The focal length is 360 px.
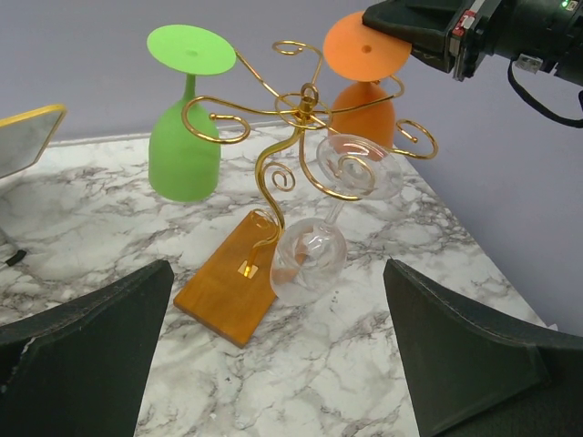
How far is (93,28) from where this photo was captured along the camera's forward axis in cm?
53.8

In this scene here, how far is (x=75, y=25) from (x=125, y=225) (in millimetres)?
306

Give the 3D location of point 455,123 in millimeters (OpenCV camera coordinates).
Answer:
(363, -224, 798)

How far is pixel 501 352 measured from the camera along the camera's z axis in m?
0.067

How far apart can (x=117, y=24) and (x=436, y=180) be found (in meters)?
0.732

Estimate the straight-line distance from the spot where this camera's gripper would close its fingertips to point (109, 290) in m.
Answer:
0.065

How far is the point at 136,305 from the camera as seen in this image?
0.115 meters

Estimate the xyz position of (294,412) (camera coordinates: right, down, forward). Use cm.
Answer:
(0.0, 25.3, 47.2)

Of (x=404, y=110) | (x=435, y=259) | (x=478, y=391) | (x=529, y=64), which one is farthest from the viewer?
(x=404, y=110)

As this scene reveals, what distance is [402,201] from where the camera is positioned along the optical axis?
791 millimetres

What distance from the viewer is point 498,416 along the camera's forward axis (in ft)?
0.227

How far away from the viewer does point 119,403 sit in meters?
0.104

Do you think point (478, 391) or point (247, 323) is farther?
point (247, 323)

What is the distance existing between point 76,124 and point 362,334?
62.8 centimetres

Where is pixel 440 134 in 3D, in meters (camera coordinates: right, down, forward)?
(0.345, -0.210, 0.840)

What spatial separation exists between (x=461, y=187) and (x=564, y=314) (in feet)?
1.063

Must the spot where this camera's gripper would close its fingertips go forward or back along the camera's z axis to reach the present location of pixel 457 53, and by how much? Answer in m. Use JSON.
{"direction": "forward", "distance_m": 0.132}

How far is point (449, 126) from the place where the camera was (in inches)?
32.04

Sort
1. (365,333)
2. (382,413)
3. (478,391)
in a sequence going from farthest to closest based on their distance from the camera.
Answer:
(365,333)
(382,413)
(478,391)

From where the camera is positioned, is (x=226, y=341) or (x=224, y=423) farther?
(x=226, y=341)

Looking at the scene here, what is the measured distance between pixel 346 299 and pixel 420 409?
1.630 feet

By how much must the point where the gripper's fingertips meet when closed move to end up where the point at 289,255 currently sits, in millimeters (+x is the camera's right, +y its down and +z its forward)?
(2, 12, 192)

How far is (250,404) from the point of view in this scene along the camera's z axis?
1.522 ft

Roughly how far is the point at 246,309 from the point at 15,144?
0.357 metres

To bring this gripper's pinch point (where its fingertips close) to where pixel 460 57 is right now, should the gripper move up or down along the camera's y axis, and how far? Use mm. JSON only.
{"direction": "up", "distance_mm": 153}

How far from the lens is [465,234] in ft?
2.557
